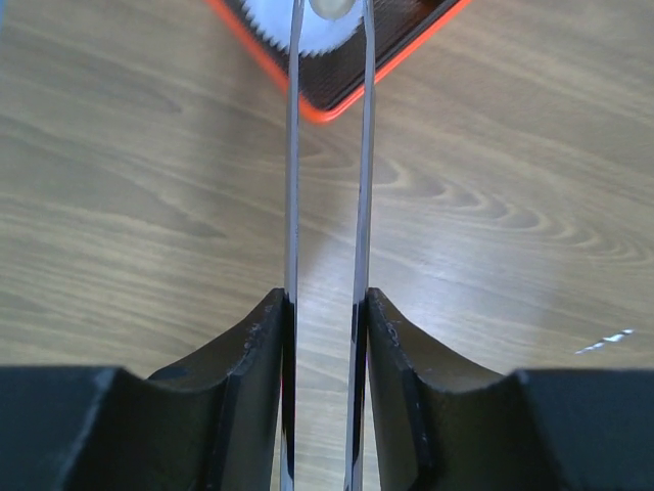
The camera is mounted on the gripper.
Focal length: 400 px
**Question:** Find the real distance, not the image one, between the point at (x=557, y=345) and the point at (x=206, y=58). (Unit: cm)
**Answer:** 34 centimetres

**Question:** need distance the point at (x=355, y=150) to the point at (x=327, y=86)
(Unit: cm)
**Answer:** 6 centimetres

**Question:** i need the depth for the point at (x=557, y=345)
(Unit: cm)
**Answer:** 32 centimetres

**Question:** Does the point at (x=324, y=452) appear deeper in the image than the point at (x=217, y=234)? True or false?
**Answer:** True

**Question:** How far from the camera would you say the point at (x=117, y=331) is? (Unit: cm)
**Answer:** 29 centimetres

